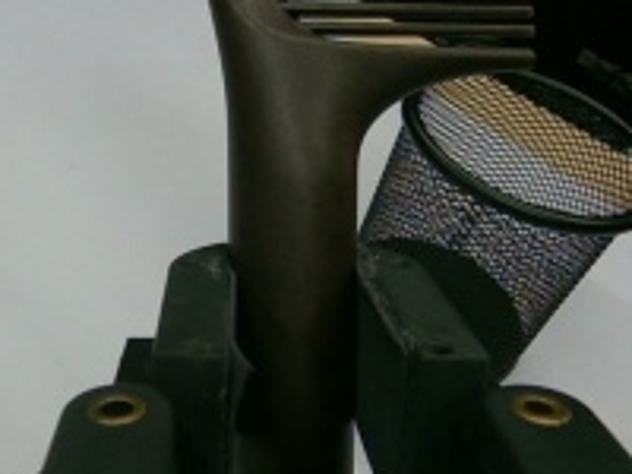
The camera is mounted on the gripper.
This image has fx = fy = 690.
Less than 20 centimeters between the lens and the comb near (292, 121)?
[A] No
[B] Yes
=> B
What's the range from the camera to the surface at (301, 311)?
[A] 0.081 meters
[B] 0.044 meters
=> A
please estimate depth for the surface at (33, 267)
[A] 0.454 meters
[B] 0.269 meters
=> B
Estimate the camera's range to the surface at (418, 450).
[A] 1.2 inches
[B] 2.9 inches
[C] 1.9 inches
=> B
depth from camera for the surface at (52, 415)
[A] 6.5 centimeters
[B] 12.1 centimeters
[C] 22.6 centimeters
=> C
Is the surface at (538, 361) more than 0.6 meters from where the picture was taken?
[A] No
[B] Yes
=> A
